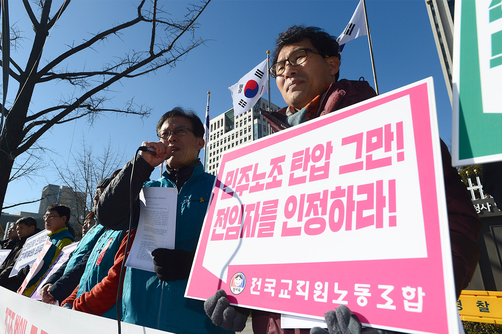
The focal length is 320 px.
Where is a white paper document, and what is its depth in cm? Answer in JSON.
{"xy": [153, 225], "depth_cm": 112.2}
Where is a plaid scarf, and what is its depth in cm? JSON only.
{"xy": [308, 108], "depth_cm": 99.5}
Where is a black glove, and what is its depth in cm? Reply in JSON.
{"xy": [224, 313], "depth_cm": 74.9}
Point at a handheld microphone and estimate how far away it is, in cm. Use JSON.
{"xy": [151, 150], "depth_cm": 117.4}
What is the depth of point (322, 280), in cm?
66.1
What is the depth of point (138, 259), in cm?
108.7
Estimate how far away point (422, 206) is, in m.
0.62
